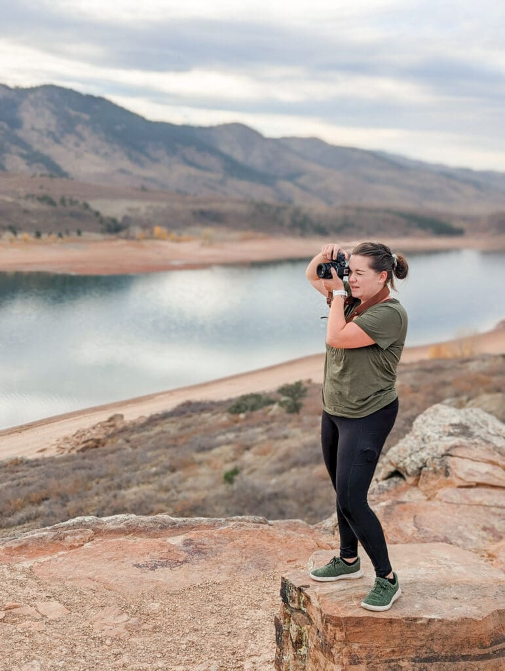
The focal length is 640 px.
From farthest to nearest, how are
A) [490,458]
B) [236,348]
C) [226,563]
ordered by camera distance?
[236,348] → [490,458] → [226,563]

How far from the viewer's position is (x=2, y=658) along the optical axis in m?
3.36

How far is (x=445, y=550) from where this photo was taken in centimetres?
409

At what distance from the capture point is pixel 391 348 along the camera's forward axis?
9.78 feet

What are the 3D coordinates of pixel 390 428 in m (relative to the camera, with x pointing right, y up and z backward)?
(0.66, -0.44, -3.04)

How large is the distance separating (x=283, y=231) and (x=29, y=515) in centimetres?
6516

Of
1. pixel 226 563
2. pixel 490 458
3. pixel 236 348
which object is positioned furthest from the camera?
pixel 236 348

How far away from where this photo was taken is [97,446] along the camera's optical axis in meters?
10.9

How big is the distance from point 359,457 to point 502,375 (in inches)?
494

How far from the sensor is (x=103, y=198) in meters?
67.4

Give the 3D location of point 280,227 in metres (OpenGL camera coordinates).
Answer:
(3.18, 12.16, -72.31)

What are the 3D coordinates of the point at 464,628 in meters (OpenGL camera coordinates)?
(0.98, -1.35, -2.95)

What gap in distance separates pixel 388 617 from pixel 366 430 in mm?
846

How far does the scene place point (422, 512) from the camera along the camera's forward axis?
19.3 feet

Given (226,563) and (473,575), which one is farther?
(226,563)

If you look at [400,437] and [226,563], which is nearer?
[226,563]

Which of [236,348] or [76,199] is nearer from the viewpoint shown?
[236,348]

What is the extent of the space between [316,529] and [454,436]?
79.6 inches

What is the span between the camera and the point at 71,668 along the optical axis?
331 cm

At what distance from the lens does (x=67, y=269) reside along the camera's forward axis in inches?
1459

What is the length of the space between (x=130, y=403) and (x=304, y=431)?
14.1ft

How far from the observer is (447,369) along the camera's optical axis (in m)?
18.3

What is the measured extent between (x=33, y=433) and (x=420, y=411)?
682 centimetres
